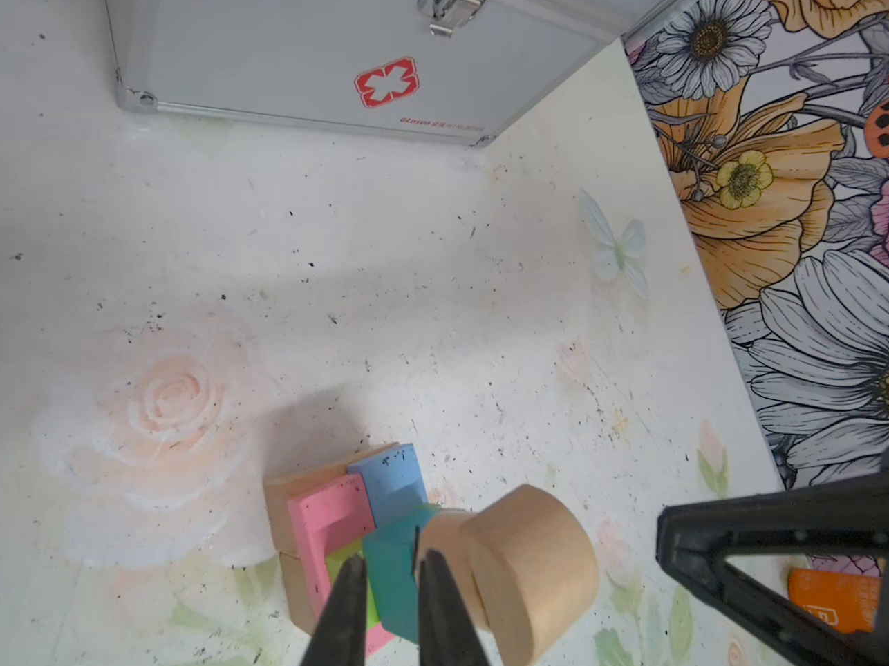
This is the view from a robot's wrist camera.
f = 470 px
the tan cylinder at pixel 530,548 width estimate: 33mm.
